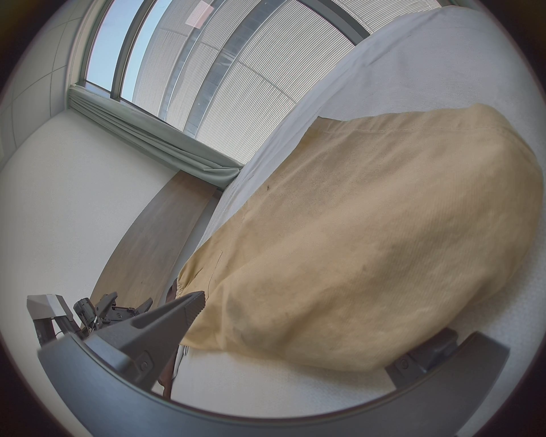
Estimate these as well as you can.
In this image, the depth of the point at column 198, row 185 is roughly 48.4 in.
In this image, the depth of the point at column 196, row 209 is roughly 43.6 in.
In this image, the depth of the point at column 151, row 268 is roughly 27.8 in.
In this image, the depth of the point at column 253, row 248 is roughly 6.7 in.
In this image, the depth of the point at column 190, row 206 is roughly 42.9 in.
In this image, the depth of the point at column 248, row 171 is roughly 27.0 in.
